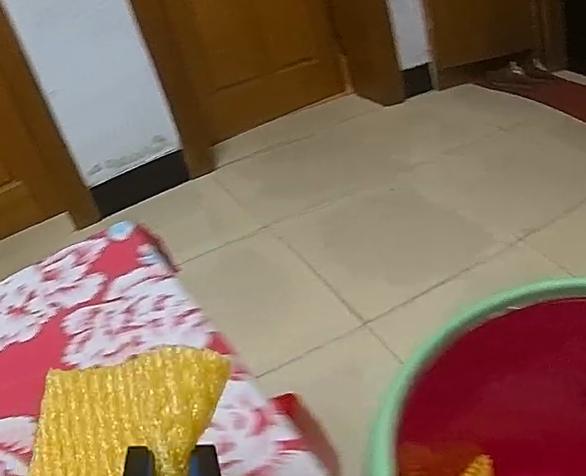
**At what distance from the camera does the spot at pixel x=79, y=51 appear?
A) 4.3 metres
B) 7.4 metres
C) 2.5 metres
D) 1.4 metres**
D

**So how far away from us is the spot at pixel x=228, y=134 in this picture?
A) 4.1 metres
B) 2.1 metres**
B

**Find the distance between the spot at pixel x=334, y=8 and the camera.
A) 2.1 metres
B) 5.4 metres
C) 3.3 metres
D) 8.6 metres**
A

